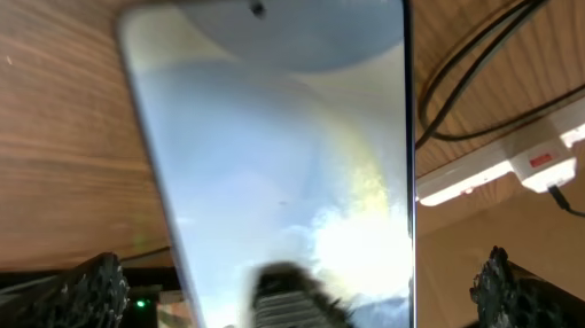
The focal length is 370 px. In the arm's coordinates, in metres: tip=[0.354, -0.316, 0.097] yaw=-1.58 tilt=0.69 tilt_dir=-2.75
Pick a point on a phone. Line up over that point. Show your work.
Phone: pixel (270, 69)
Where the gripper would land: (283, 203)
Error right in the image: about 0.005 m (measured in the arm's xy plane; from this camera angle, the point appears left of the landing spot)
Error up in the image: about 0.028 m
Image right, in the arm's axes = (cos(yaw), sin(yaw)) = (cos(-1.58), sin(-1.58)) = (-0.009, -1.000)
Image up, in the arm's axes = (-sin(yaw), cos(yaw)) = (1.000, -0.009)
Move = error right * image right + error up * image up = 0.005 * (-0.009, -1.000) + 0.028 * (1.000, -0.009) = (0.028, -0.005) m
New position = tip + move = (0.354, -0.316) + (0.028, -0.005) = (0.382, -0.321) m
Distance to move = sqrt(0.028^2 + (-0.005)^2) = 0.028 m
Lined up before the move (within 0.02 m)? 0.028 >= 0.02, so no
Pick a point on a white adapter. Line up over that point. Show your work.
White adapter: pixel (530, 153)
Where the gripper would land: (283, 203)
Error right in the image: about 0.243 m
Error up in the image: about -0.210 m (measured in the arm's xy plane; from this camera angle, the point appears above the landing spot)
Image right, in the arm's axes = (cos(yaw), sin(yaw)) = (cos(-1.58), sin(-1.58)) = (-0.009, -1.000)
Image up, in the arm's axes = (-sin(yaw), cos(yaw)) = (1.000, -0.009)
Move = error right * image right + error up * image up = 0.243 * (-0.009, -1.000) + (-0.210) * (1.000, -0.009) = (-0.212, -0.241) m
New position = tip + move = (0.354, -0.316) + (-0.212, -0.241) = (0.142, -0.557) m
Distance to move = sqrt((-0.212)^2 + (-0.241)^2) = 0.321 m
Lined up before the move (within 0.02 m)? 0.321 >= 0.02, so no
